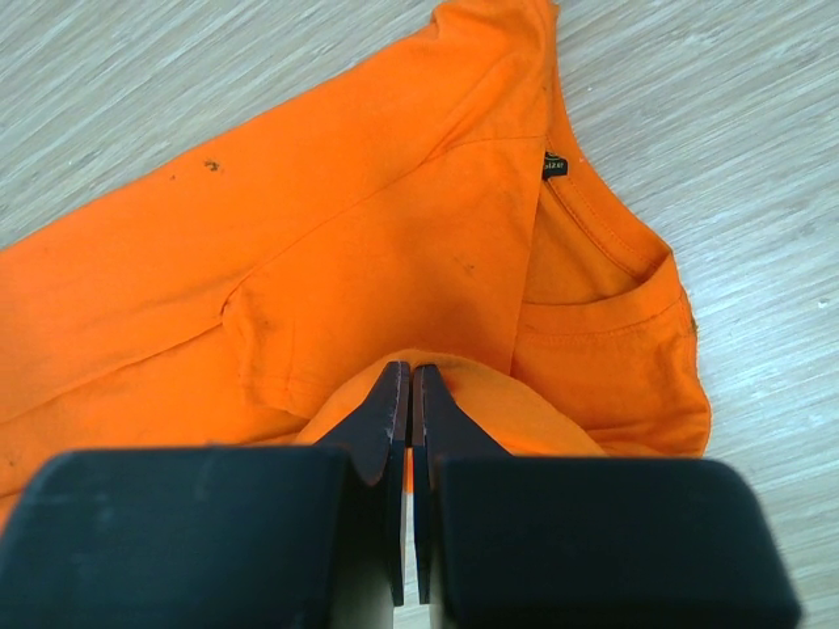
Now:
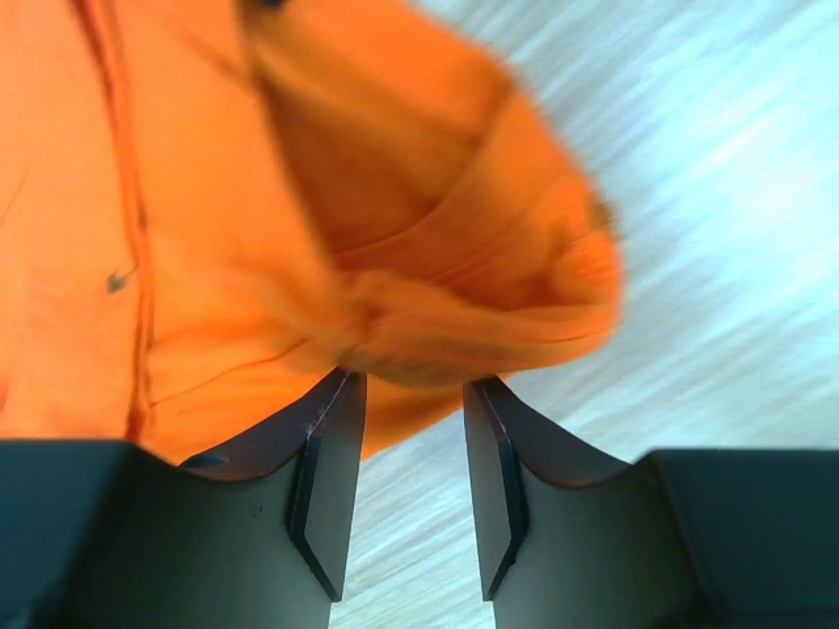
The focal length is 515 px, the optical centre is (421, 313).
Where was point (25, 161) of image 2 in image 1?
[331, 198]
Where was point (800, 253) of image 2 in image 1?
[748, 368]
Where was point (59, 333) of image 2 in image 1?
[300, 299]
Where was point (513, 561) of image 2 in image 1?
on the gripper
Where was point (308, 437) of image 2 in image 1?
on the gripper
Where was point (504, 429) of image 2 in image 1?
on the gripper
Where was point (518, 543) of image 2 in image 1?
on the gripper
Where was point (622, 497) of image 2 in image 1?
on the gripper
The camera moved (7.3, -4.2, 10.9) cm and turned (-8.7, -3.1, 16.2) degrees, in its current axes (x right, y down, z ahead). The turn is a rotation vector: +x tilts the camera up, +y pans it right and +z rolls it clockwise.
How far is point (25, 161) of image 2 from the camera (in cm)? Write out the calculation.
In image 1: (331, 198)
Lens distortion: small
Corrected for the turn = (331, 198) rotated by (8.7, 3.1, -16.2) degrees = (315, 142)
Shift in x = 315 - 25 = 290 px
Pixels from centre = 315 - 421 = -106 px
Depth = (focal length * move right - pixels from centre * move ahead) / shift = (515 * 7.3 - (-106) * 10.9) / 290 = (3759.5 - (-1155.4)) / 290 = 4914.9 / 290 = 16.9 cm
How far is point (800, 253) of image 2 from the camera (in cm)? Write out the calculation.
In image 1: (748, 368)
Lens distortion: small
Corrected for the turn = (748, 368) rotated by (8.7, 3.1, -16.2) degrees = (783, 189)
Shift in y = 189 - 253 = -64 px
Pixels from centre = 189 - 313 = -124 px
Depth = (focal length * move down - pixels from centre * move ahead) / shift = (515 * (-4.2) - (-124) * 10.9) / (-64) = (-2163 - (-1351.6)) / (-64) = -811.4 / (-64) = 12.7 cm
